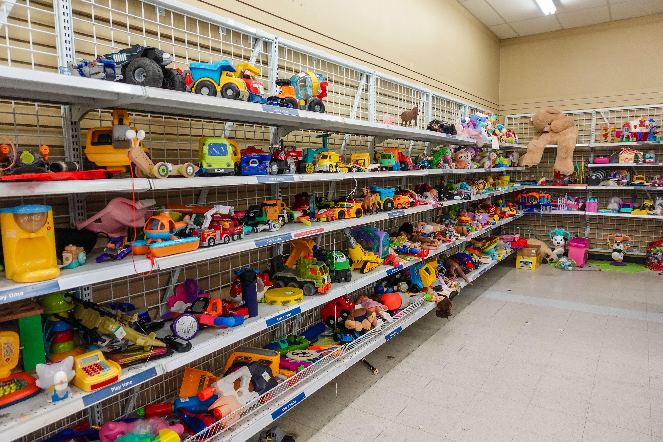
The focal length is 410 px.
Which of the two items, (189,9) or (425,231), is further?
(425,231)

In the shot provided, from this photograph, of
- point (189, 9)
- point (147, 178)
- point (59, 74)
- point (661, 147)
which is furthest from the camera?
point (661, 147)

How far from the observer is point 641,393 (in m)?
3.00

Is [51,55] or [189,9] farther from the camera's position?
[189,9]

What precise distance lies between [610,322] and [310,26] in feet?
14.0

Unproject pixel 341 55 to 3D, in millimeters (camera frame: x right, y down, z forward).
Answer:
(95, -1557, 3887)

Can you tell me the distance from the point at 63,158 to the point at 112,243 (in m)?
0.55

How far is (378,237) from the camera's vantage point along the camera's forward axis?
367cm

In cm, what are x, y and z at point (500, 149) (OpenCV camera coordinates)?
(301, -127, 734)

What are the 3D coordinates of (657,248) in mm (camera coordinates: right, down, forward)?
(4947, 420, 6262)

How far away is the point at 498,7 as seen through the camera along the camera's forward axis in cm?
620

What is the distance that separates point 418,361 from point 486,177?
4440 millimetres

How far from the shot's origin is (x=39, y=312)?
1.70 metres

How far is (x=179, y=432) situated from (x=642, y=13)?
8.39m

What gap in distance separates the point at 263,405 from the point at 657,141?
6.96 metres

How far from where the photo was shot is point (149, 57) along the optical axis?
179cm

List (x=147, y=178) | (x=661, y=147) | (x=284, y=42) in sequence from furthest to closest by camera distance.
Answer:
(x=661, y=147) → (x=284, y=42) → (x=147, y=178)

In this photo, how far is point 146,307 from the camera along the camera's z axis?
2.36m

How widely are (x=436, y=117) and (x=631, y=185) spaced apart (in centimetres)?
355

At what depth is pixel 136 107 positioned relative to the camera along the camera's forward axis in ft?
6.81

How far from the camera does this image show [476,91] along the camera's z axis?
693 centimetres

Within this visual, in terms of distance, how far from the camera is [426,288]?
14.1 feet

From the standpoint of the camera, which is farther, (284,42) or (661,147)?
(661,147)
